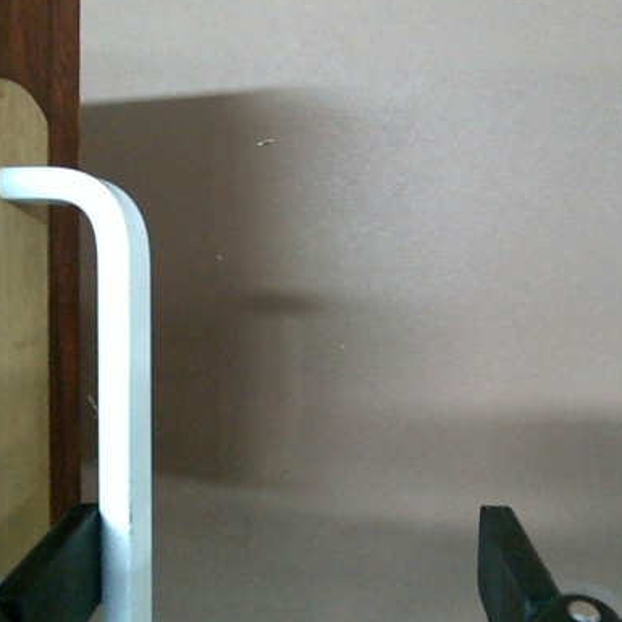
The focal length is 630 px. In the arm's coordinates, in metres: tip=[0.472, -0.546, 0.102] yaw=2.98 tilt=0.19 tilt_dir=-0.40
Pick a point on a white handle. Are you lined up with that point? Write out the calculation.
White handle: at (121, 236)
Where the gripper would land: (360, 415)
Gap right in the picture ≈ -0.030 m
Gap up in the picture ≈ 0.074 m
Picture right, in the arm's axes = (cos(yaw), sin(yaw)) = (cos(2.98), sin(2.98)) = (-0.987, 0.161)
Picture up, in the arm's axes = (-sin(yaw), cos(yaw)) = (-0.161, -0.987)
Move = gap right * picture right + gap up * picture up = -0.030 * (-0.987, 0.161) + 0.074 * (-0.161, -0.987) = (0.018, -0.078) m
New position = tip + move = (0.472, -0.546) + (0.018, -0.078) = (0.490, -0.624) m
Distance to move = sqrt(0.018^2 + (-0.078)^2) = 0.080 m
Lined up (within 0.02 m)? 0.080 >= 0.02, so no
